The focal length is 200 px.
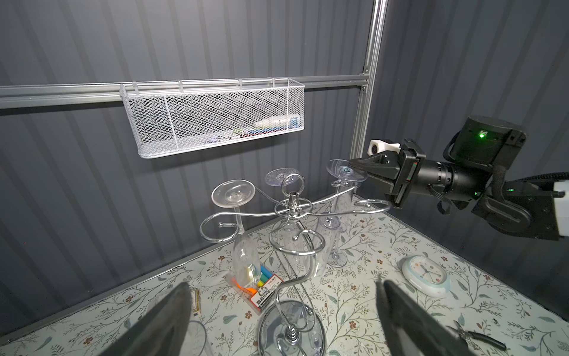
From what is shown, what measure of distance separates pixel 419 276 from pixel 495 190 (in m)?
0.343

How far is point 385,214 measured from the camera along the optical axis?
81.5 centimetres

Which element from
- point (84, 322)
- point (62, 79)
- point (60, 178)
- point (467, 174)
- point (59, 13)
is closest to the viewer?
point (467, 174)

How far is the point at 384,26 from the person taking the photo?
69.6 centimetres

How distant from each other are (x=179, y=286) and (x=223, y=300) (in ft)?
1.650

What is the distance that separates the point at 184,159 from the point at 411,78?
75.4cm

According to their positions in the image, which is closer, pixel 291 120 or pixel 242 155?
pixel 291 120

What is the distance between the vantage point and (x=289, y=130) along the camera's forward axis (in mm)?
542

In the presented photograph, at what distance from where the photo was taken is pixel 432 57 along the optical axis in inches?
23.69

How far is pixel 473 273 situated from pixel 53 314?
1.124 m

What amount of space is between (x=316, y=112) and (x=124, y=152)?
0.575 meters

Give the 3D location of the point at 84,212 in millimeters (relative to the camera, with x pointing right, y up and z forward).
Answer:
(-466, -74, 464)

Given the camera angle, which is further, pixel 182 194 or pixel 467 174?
pixel 182 194

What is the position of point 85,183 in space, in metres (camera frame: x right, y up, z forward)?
(-0.447, -0.010, 0.445)

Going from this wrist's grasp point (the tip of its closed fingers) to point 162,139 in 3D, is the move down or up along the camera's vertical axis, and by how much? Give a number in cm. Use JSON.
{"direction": "up", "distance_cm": 12.0}

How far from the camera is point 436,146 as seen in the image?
651mm

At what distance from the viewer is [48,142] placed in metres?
0.390

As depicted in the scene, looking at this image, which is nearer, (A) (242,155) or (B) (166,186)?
(B) (166,186)

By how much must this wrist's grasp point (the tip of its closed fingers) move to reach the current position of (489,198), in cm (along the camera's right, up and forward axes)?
(28.5, 2.6, 18.2)

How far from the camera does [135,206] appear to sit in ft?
1.696

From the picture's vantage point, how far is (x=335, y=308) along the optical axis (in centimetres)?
48.9

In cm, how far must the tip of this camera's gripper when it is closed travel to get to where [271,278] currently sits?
49.5

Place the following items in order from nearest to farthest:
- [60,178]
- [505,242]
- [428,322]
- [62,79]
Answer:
[428,322], [62,79], [60,178], [505,242]

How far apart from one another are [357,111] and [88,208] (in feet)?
2.997

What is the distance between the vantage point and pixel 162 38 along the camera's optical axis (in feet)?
1.388

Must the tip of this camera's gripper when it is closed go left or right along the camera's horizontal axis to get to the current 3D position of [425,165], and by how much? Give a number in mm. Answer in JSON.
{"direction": "right", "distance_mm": 223}

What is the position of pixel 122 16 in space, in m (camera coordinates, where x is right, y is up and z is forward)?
(-0.310, 0.290, 0.381)
